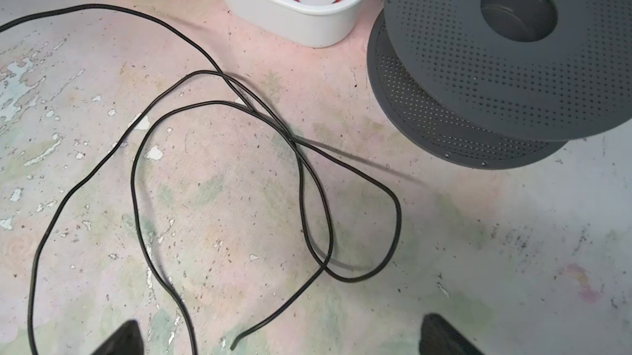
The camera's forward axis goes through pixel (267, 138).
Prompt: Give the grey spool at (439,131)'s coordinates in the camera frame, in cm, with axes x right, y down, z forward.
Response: (14.4, -2.1, 27.5)

